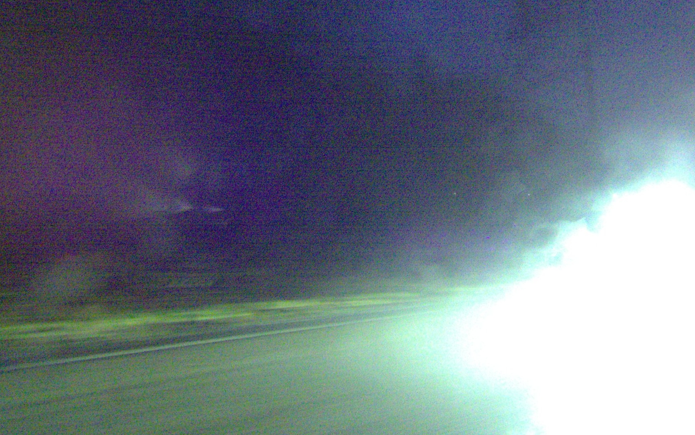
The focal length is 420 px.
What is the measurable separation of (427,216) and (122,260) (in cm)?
1033

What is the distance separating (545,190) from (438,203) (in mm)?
6752

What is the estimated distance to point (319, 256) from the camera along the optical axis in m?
11.4

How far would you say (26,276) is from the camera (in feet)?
25.8

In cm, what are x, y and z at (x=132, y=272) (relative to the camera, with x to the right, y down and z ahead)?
(-439, 108, 871)

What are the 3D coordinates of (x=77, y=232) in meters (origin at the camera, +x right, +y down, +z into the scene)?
(-5.87, 0.31, 9.32)

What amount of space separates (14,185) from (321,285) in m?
7.40

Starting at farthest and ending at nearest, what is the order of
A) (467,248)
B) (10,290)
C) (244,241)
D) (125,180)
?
(467,248) > (125,180) > (244,241) > (10,290)

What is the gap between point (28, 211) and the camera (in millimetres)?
9474

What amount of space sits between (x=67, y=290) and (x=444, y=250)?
1011 centimetres

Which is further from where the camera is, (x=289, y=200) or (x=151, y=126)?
(x=289, y=200)

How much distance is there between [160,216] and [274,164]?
429cm

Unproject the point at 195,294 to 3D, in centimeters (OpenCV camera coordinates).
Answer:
(-311, 151, 870)

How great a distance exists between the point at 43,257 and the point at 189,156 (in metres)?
4.31

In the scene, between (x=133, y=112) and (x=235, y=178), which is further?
(x=235, y=178)

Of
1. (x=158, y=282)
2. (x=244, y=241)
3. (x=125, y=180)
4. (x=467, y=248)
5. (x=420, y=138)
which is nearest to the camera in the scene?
(x=158, y=282)

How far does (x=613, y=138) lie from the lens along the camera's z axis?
32.3 m

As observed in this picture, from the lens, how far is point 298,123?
11.8 metres

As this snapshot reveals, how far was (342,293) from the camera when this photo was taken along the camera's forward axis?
30.1 ft

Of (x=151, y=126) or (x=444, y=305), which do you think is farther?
(x=151, y=126)

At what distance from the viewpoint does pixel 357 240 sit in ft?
41.8

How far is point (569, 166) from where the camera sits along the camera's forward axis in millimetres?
22743

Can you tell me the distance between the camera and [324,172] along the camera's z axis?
43.4 ft
